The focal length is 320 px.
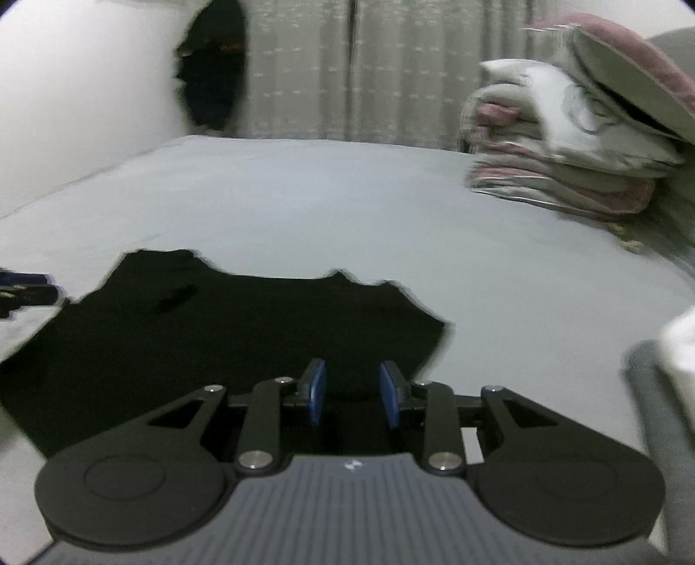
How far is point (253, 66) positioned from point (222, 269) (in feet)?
7.568

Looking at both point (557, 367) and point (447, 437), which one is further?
point (557, 367)

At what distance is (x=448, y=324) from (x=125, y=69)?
7.453 ft

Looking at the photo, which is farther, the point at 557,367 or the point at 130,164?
the point at 130,164

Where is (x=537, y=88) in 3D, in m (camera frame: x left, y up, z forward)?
(-0.406, 0.433, 0.519)

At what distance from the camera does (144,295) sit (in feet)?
0.909

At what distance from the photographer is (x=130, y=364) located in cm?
20.6

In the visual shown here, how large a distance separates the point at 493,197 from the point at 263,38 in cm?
219.0

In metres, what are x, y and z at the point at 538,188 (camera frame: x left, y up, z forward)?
(-0.410, 0.218, 0.600)

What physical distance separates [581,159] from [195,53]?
7.677ft

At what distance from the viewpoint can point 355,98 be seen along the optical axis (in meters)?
1.917

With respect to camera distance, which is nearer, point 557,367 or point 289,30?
point 557,367

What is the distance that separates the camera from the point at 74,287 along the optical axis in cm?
29.7

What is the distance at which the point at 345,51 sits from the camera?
174.7 centimetres

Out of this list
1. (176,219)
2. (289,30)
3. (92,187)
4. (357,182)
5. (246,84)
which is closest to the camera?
(176,219)

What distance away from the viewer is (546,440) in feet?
0.182

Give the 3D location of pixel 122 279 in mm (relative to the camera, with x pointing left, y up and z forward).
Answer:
(258, 10, 298)

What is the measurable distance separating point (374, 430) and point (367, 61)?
2243 mm

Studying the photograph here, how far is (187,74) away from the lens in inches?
66.60

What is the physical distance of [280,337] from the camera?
0.245 meters

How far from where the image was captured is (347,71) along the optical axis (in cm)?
182.5

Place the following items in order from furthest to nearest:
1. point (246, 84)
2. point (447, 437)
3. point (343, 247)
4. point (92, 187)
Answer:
point (246, 84) → point (92, 187) → point (343, 247) → point (447, 437)

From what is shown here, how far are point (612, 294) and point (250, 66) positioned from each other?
2.523 m
